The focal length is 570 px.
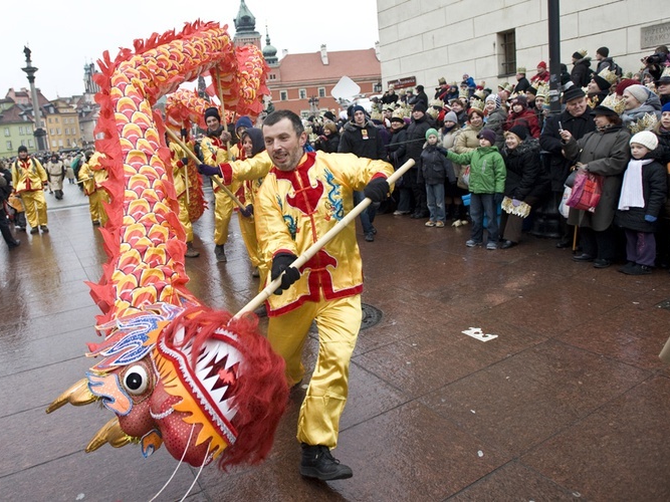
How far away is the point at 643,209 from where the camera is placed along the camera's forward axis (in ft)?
19.7

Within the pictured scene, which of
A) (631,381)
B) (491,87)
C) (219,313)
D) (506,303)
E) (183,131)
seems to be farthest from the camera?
(491,87)

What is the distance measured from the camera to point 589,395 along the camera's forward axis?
372 cm

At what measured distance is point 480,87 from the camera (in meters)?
14.0

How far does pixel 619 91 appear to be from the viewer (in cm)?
843

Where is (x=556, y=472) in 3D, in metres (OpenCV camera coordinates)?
(1.15, 1.15, 2.97)

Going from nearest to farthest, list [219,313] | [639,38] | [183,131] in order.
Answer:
[219,313] < [183,131] < [639,38]

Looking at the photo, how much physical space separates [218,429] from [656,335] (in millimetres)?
3799

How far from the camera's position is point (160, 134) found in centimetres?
384

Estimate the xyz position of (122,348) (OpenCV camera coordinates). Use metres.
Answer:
(-0.89, 0.41, 2.35)

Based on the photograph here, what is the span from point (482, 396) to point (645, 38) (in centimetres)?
1083

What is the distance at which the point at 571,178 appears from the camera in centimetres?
680

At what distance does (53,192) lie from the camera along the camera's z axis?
74.3ft

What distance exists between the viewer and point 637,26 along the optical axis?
1178 cm

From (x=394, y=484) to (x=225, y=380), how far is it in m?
1.30

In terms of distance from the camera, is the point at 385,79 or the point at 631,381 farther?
the point at 385,79

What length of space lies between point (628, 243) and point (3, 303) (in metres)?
7.49

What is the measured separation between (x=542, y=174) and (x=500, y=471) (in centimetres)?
528

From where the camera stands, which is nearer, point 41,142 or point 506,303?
point 506,303

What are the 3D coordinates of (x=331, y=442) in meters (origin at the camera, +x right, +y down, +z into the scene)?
(-0.02, 1.00, 2.97)

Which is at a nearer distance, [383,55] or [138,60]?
[138,60]

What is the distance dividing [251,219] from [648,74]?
22.6 ft

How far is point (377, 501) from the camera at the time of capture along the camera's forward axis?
2.86 metres
